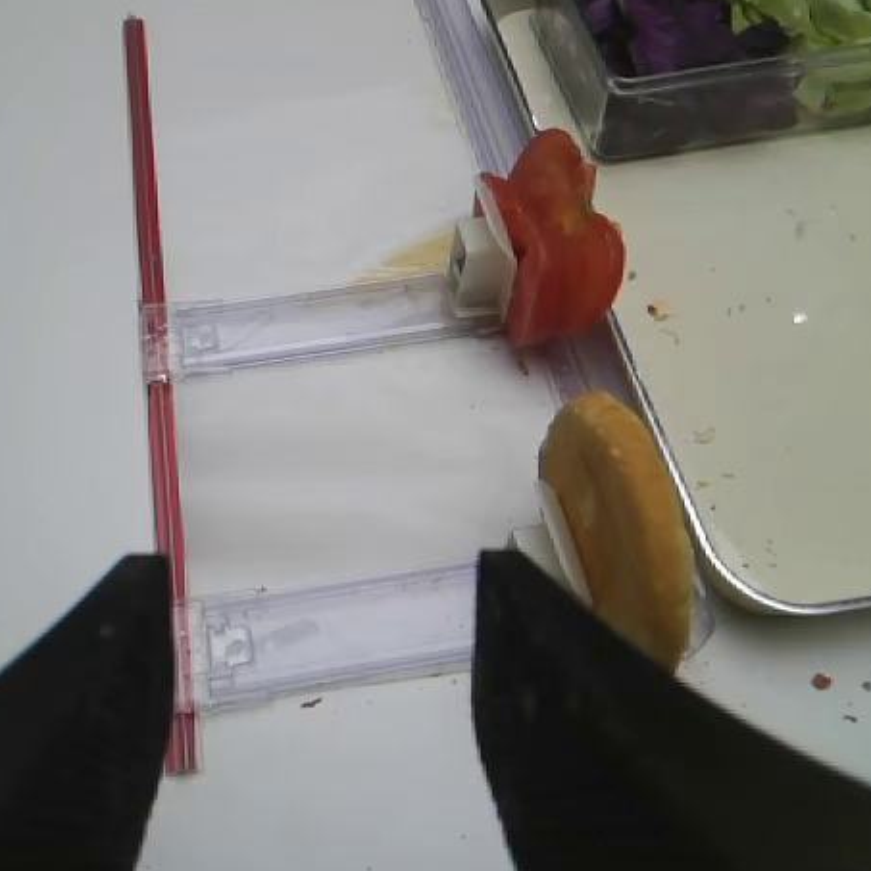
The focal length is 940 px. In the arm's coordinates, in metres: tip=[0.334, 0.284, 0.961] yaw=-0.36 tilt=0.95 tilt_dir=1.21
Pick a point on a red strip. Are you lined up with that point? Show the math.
Red strip: pixel (154, 368)
Where the gripper would land, going straight down: (318, 851)
Gap right in the picture ≈ -0.067 m
Gap up in the picture ≈ 0.186 m
Picture right, in the arm's axes = (cos(yaw), sin(yaw)) = (cos(-0.36), sin(-0.36)) = (0.936, -0.352)
Picture up, in the arm's axes = (-sin(yaw), cos(yaw)) = (0.352, 0.936)
Move = gap right × picture right + gap up × picture up = -0.067 × (0.936, -0.352) + 0.186 × (0.352, 0.936) = (0.003, 0.198) m
Target = tip + move = (0.334, 0.284) + (0.003, 0.198) = (0.337, 0.482) m
Distance to move = √(0.003² + 0.198²) = 0.198 m
Lined up (within 0.02 m)? 0.198 ≥ 0.02, so no
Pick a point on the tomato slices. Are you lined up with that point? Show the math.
Tomato slices: pixel (558, 254)
Where the gripper would land, going straight down: (318, 851)
Gap right in the picture ≈ 0.093 m
Gap up in the picture ≈ 0.198 m
Picture right, in the arm's axes = (cos(yaw), sin(yaw)) = (cos(-0.36), sin(-0.36)) = (0.936, -0.352)
Picture up, in the arm's axes = (-sin(yaw), cos(yaw)) = (0.352, 0.936)
Move = gap right × picture right + gap up × picture up = 0.093 × (0.936, -0.352) + 0.198 × (0.352, 0.936) = (0.157, 0.153) m
Target = tip + move = (0.334, 0.284) + (0.157, 0.153) = (0.491, 0.437) m
Distance to move = √(0.157² + 0.153²) = 0.219 m
Lined up (within 0.02 m)? 0.219 ≥ 0.02, so no
